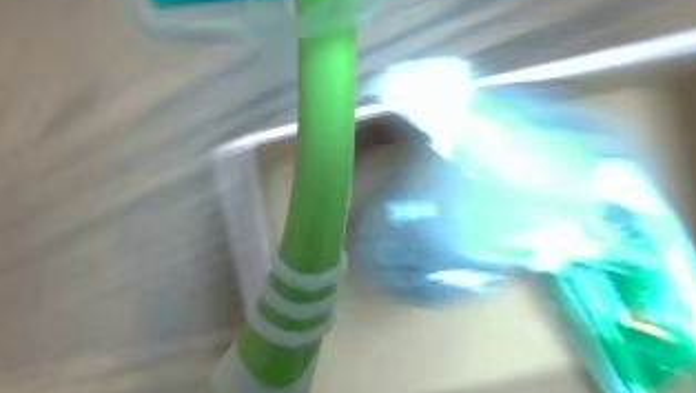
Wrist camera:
How long would a straight line from the spot at pixel (615, 41) to the spot at pixel (25, 345) be? Measure in centimetres.
approx. 30.0 centimeters

So how far away from us is the spot at pixel (654, 271) in this picture? Measure in centimetres.
approx. 30.0 centimeters

what is distance between the spot at pixel (36, 291) and the spot at pixel (94, 318)
Measure in centimetres.
approx. 3.0 centimeters

I need the actual distance from the spot at pixel (231, 336) to the spot at pixel (654, 271), not the on-screen one. Measure in centimetres.
approx. 17.8 centimeters

What's the distance to the spot at pixel (25, 345) from the camera position? Measure in centimetres.
approx. 31.5 centimeters

From this vantage point, how far off is the spot at pixel (36, 291)? Measure in centimetres.
approx. 31.7 centimeters

